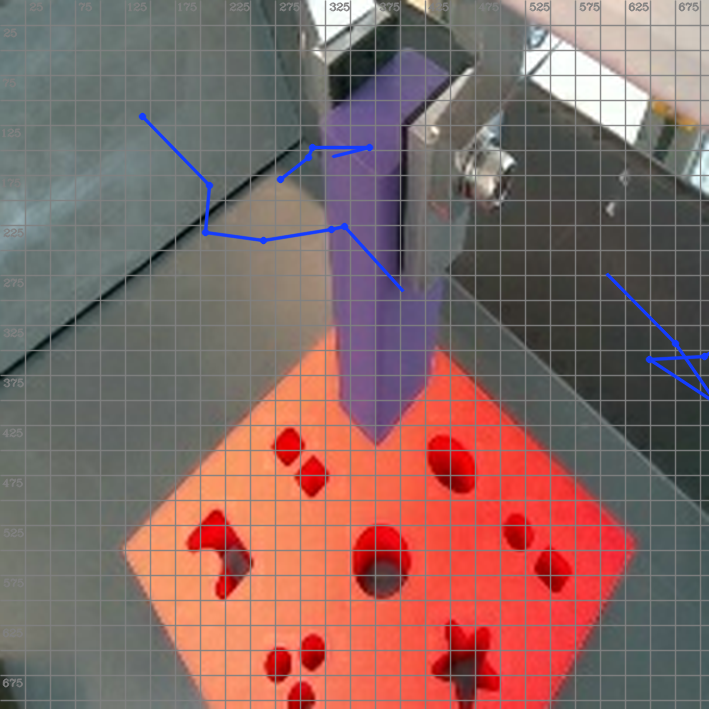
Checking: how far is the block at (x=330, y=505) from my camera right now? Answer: 35.0 cm
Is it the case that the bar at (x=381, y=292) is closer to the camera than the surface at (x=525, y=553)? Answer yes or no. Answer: yes
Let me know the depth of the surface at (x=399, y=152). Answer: 12.1 cm
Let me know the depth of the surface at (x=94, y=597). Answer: 38.1 cm
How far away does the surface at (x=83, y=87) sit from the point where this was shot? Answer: 48.1 cm
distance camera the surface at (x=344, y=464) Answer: 36.3 cm
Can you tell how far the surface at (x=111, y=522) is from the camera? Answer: 40.5 cm
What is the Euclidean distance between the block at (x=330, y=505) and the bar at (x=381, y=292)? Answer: 22.3 cm
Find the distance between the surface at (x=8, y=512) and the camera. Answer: 41.3 cm
